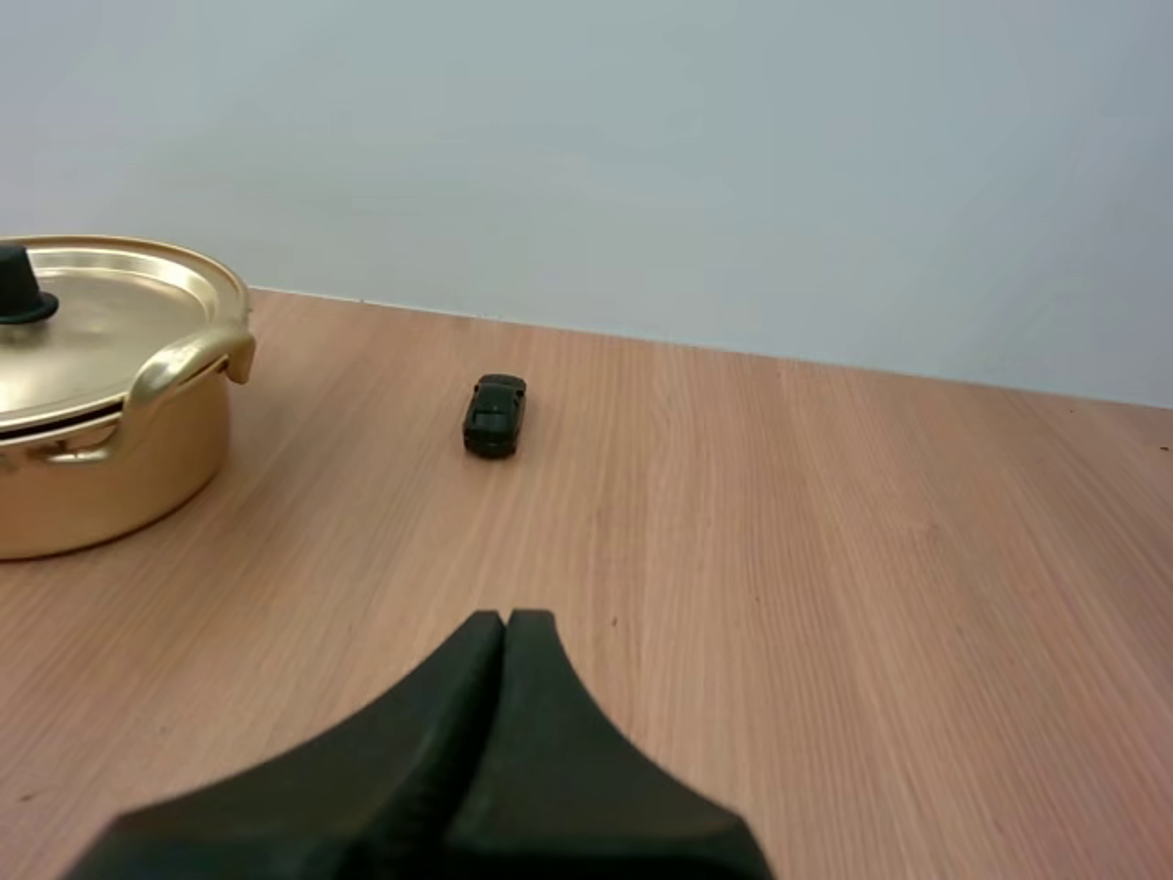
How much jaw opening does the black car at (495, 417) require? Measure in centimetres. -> 2.8 centimetres
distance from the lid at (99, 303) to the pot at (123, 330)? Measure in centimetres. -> 2.6 centimetres
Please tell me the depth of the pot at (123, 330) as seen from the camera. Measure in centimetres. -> 28.6 centimetres
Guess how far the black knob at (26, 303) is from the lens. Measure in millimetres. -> 276 millimetres
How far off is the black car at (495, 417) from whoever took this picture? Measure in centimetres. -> 35.6 centimetres
